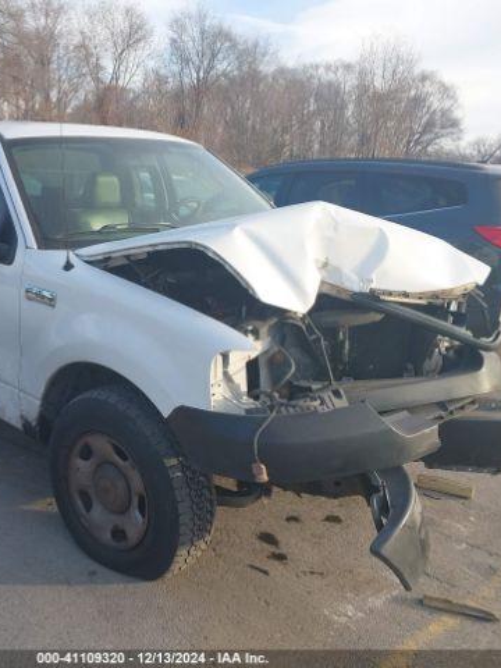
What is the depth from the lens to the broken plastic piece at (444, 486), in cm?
444.9
